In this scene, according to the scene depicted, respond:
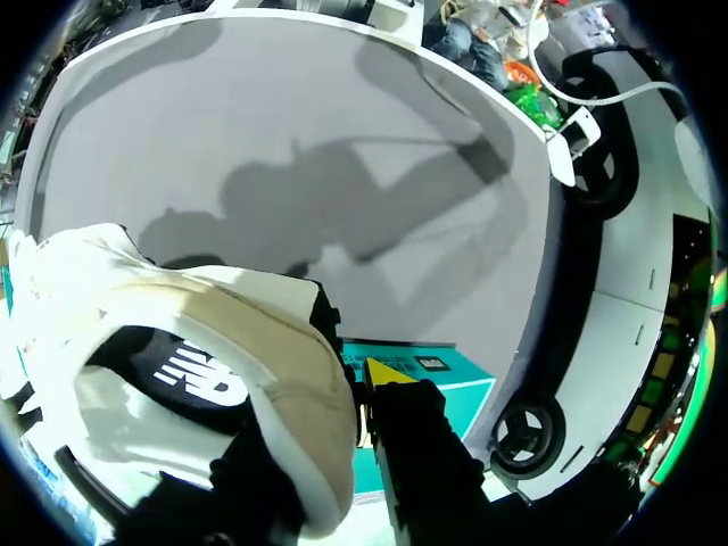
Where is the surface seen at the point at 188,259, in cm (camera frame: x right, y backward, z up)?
(-26.4, -31.7, 1.7)

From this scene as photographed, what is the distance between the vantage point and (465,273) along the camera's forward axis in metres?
0.456

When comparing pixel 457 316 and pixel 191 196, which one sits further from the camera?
pixel 457 316

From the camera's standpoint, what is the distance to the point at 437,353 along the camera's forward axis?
429mm

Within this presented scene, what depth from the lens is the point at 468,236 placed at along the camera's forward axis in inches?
17.47

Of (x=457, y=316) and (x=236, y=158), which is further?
(x=457, y=316)

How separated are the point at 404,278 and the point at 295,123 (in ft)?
1.061

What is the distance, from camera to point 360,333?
414 mm

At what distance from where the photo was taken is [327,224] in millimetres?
369

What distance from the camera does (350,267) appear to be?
391 millimetres

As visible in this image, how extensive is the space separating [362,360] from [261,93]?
468 mm

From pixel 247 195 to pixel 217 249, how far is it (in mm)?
96

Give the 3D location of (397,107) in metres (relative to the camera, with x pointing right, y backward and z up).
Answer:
(0.079, -0.365, 0.301)

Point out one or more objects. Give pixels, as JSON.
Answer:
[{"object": "heel collar", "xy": [302, 393]}]

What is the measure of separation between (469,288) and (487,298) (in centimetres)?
7.0

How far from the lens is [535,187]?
0.489 meters

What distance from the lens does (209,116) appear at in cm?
28.5
